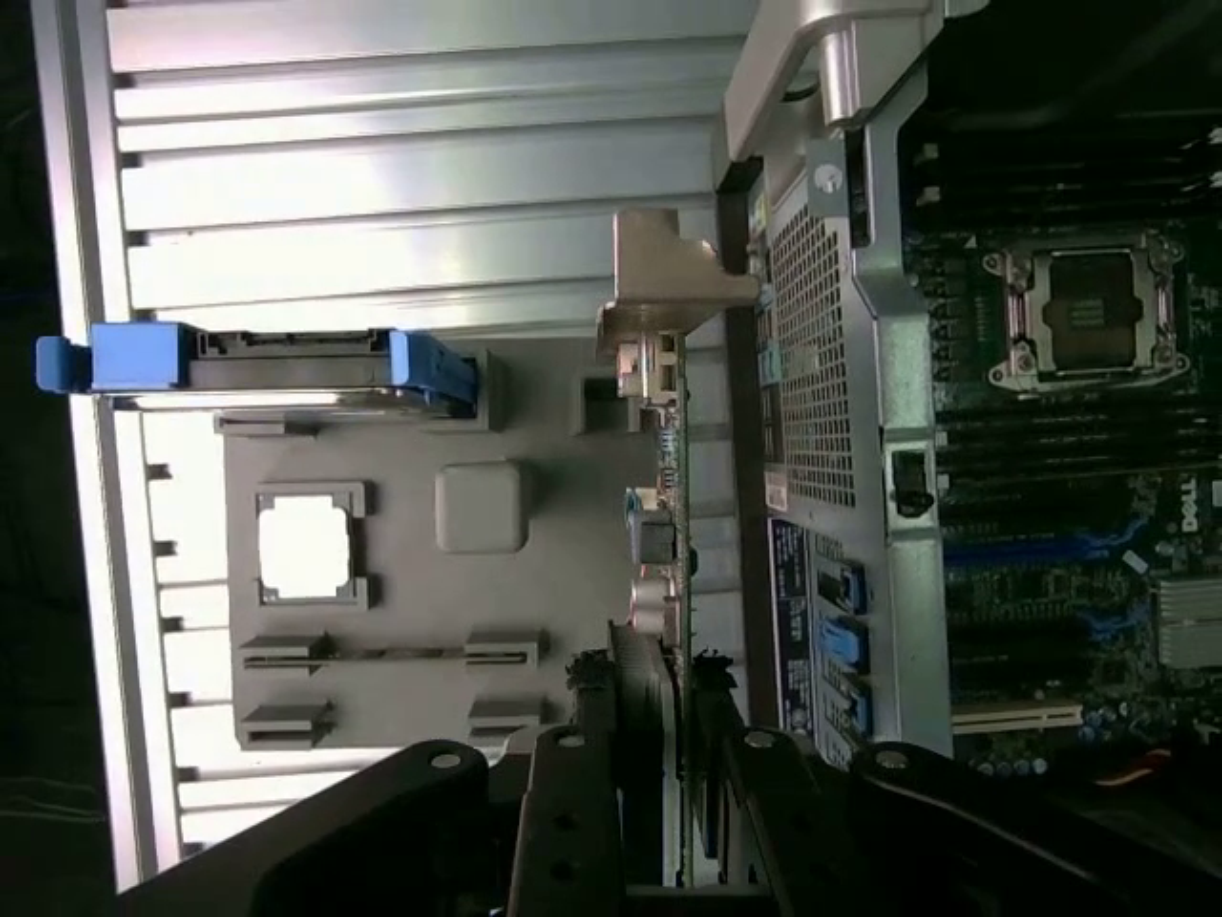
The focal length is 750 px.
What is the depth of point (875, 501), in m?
0.227
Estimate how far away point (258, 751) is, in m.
0.389
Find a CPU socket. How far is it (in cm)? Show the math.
Pixel: (1089, 300)
Endpoints: (1006, 319), (1172, 308)
Span in the image = sqrt((1172 - 1006)**2 + (319 - 308)**2) = 166 px
Physical span ~ 8.3 cm
Distance from the camera = focal length * physical span / span in the image = 750 * 8.3 / 166 = 37.5 cm
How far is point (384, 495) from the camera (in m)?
0.379
